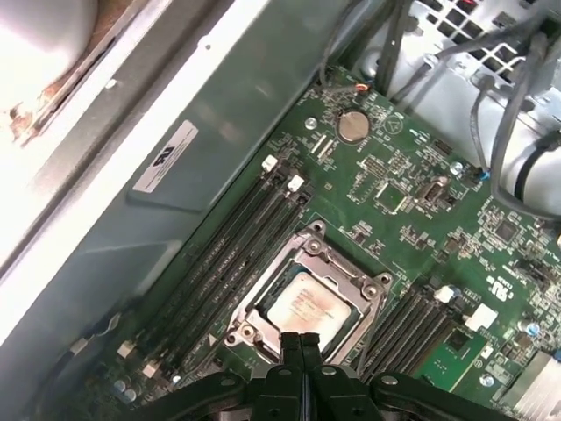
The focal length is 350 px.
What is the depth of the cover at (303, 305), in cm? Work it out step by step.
True span ≈ 7.6 cm
Edge pixels: (263, 274), (355, 344)
Apparent span = √((355 - 263)² + (344 - 274)²) = 116 px
Distance from the camera = focal length · true span / apparent span = 350 · 7.6 / 116 = 22.9 cm
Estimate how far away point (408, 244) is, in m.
0.23
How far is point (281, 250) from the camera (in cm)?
22.9
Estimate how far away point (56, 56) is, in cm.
25.0
